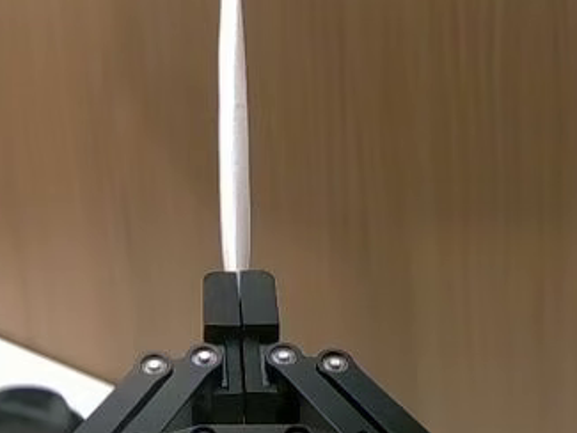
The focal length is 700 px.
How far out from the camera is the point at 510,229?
379 millimetres

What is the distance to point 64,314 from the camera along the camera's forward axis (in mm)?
628

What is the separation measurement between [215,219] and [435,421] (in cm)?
18.8

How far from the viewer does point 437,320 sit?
41.9 centimetres

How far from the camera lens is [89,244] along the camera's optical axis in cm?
58.1

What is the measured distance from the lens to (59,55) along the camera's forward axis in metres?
0.537

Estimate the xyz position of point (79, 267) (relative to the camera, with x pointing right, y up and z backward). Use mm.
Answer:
(-183, -44, -598)

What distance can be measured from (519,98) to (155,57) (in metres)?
0.248

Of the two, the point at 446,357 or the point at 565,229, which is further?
the point at 446,357

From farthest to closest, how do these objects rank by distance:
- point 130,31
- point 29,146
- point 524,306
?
point 29,146, point 130,31, point 524,306

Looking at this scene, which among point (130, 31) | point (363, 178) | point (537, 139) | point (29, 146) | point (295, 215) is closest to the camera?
point (537, 139)

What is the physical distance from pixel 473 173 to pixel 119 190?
0.280 meters

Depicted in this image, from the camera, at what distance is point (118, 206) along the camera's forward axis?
548 mm

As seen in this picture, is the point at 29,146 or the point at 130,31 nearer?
the point at 130,31

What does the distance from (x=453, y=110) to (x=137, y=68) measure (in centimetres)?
23.5

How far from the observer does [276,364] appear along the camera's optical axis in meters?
0.154

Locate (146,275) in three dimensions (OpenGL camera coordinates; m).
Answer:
(-0.113, -0.047, -0.551)

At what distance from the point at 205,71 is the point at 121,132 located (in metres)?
0.100

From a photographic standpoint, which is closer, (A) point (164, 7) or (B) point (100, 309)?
(A) point (164, 7)

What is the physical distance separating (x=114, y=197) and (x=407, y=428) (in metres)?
0.441

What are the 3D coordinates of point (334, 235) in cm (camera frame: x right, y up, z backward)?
(2.7, -1.1, -44.1)

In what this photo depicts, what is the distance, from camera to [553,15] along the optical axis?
1.098ft

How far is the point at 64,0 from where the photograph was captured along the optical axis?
0.517 m
